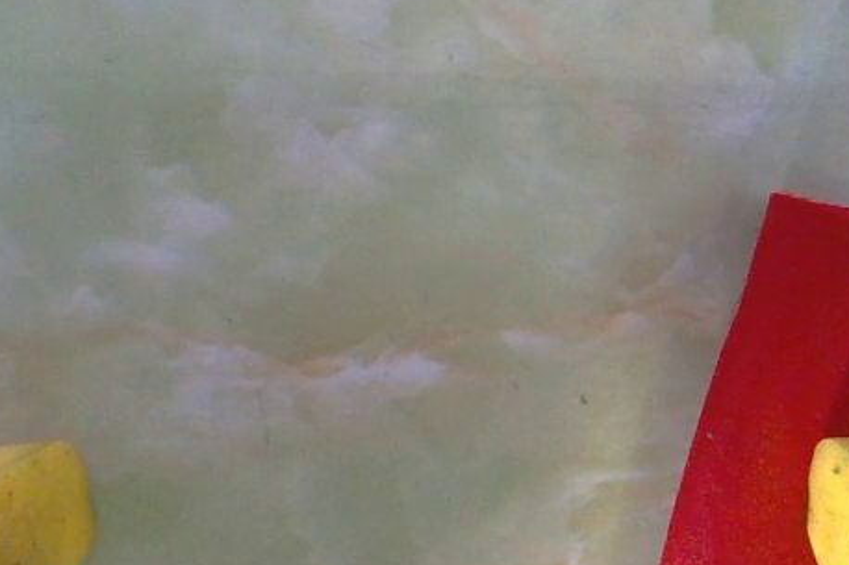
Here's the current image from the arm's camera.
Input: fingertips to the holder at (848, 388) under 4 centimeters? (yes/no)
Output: no
